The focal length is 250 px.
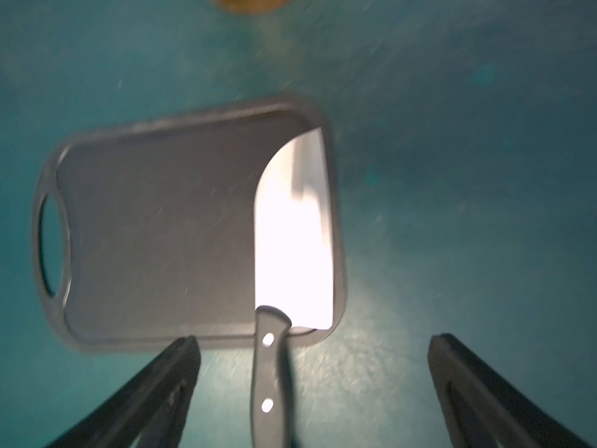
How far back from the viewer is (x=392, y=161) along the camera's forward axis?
21.1 cm

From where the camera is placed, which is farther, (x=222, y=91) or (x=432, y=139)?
(x=222, y=91)

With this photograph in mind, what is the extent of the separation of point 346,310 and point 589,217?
7.85 inches

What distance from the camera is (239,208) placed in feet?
0.770

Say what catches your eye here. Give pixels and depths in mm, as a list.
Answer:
- knife (291, 233): 224 mm

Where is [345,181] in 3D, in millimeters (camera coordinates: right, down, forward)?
(42, -35, 218)

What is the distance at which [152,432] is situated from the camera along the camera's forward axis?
0.084 metres

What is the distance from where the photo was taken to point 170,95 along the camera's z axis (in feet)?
0.818

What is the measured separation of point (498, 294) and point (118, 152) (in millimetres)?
365

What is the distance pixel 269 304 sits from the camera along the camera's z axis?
0.227m

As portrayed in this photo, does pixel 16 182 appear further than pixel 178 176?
Yes

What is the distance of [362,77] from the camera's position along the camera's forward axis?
21.6cm

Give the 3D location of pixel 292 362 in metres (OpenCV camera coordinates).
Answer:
(-0.005, 0.114, 0.225)

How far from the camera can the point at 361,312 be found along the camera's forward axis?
214 mm

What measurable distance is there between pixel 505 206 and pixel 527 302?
0.072 m

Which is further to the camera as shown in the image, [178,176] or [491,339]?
[178,176]

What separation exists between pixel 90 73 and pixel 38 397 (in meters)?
0.316

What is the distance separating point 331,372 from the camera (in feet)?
0.719
